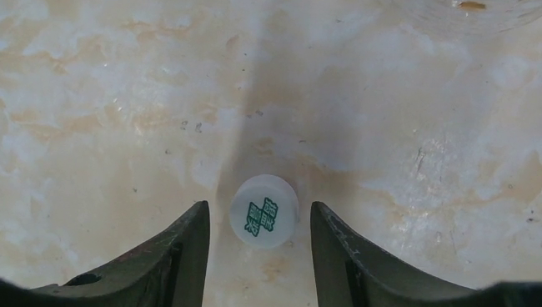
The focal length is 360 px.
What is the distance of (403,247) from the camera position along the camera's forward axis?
15.6 centimetres

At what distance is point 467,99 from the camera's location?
143 mm

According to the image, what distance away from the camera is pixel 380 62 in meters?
0.146

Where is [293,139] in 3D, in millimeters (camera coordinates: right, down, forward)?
(9, -6, 156)

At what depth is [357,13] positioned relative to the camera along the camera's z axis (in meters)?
0.145

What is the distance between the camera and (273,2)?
14.9 centimetres

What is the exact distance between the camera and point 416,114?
0.483 feet

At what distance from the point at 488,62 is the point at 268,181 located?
3.91 inches

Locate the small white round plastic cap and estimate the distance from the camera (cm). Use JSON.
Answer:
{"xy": [264, 212], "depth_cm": 15.0}

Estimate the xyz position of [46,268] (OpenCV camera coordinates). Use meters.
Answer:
(-0.119, 0.061, 0.187)

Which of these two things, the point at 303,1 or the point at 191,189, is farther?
the point at 191,189

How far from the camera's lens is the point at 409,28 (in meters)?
0.142

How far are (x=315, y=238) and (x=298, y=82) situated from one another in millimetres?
65

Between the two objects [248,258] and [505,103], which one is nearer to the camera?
[505,103]

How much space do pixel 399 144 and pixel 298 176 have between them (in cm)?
4.4

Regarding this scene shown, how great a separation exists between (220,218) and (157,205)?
0.032 metres

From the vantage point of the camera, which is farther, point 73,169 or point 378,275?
point 73,169

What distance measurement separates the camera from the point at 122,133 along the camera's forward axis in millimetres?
168
